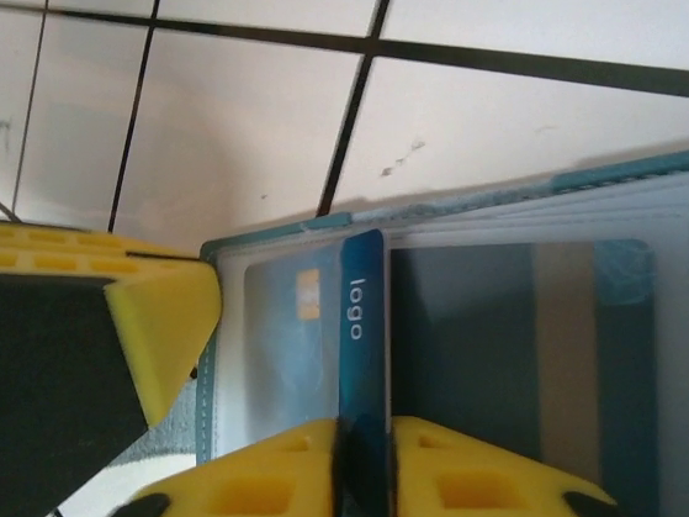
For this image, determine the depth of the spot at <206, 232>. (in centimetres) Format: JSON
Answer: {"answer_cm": 14.7}
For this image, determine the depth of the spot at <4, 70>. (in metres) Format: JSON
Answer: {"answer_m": 0.261}
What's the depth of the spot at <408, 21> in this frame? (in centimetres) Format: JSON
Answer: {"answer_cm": 10.5}
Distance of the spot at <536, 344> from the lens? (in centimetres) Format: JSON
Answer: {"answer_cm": 8.5}
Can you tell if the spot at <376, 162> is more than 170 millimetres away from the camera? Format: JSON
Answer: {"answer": false}
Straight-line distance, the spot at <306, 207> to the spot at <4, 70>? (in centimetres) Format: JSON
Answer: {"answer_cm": 23.8}
